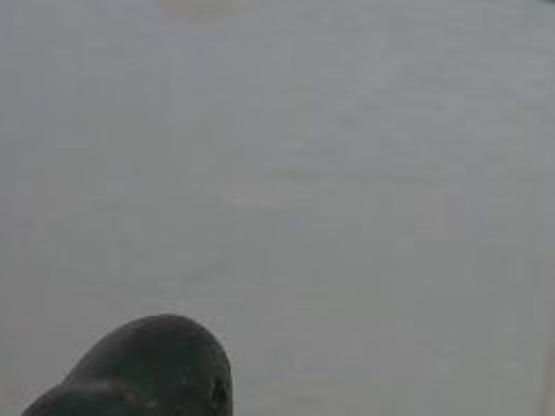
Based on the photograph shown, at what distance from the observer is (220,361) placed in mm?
101

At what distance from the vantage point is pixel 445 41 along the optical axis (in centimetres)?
44.8

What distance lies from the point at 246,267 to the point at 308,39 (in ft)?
0.487

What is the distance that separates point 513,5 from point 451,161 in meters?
0.090

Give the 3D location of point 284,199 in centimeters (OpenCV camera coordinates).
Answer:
(0.5, -0.4, 51.4)

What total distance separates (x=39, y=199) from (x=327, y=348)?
19.8cm

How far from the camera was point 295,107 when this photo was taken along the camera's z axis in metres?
0.487

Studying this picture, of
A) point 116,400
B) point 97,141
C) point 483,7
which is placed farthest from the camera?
point 97,141

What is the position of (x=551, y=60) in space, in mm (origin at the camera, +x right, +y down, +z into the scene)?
(140, -76, 436)

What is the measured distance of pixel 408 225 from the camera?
49.8 cm

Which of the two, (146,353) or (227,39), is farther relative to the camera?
(227,39)

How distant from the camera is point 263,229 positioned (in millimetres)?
526

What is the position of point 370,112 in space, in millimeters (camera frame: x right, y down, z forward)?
(51, -52, 476)

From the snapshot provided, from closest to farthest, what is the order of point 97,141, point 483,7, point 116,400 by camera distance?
1. point 116,400
2. point 483,7
3. point 97,141

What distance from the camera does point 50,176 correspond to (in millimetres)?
552

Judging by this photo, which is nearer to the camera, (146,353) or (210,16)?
(146,353)

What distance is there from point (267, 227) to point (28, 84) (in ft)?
0.507

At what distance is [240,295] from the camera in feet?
1.806

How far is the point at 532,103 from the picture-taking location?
1.470ft

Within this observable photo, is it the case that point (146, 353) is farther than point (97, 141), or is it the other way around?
point (97, 141)

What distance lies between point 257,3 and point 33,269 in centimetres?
24.0

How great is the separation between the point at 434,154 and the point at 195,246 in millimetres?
161

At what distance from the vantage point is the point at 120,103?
1.693 feet
